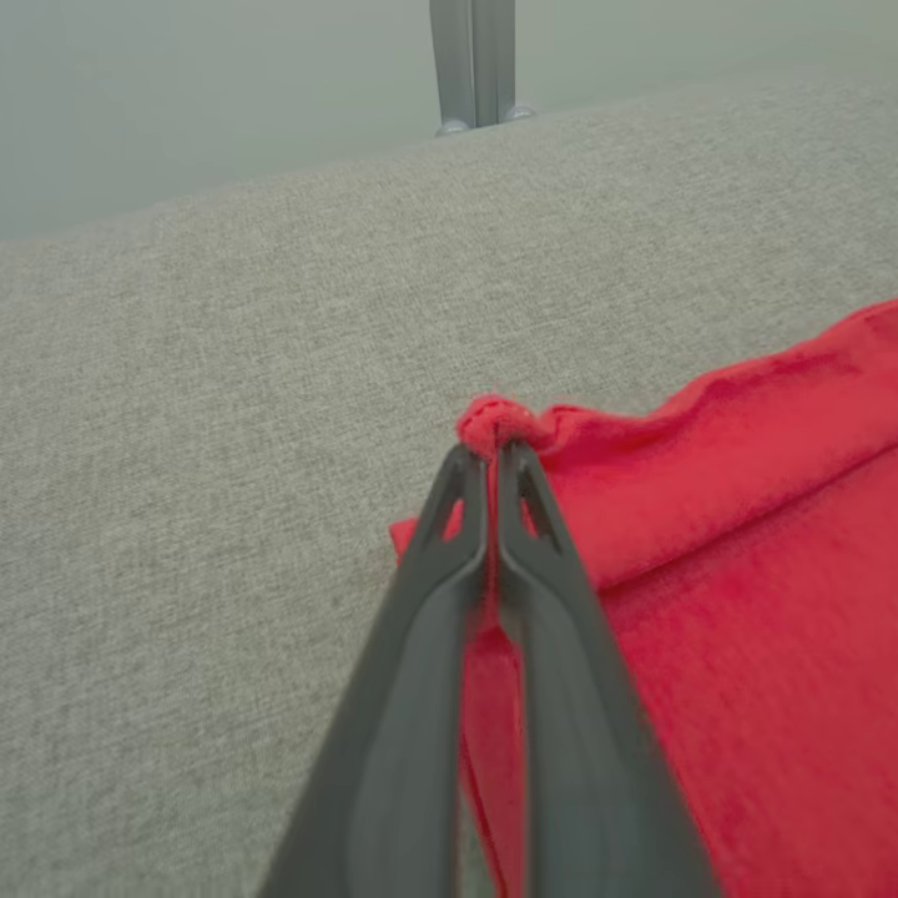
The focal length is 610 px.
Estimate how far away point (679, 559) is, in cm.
13.3
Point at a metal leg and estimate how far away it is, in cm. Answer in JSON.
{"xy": [473, 62], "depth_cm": 53.7}
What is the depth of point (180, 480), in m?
0.153
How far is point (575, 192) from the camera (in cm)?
23.1
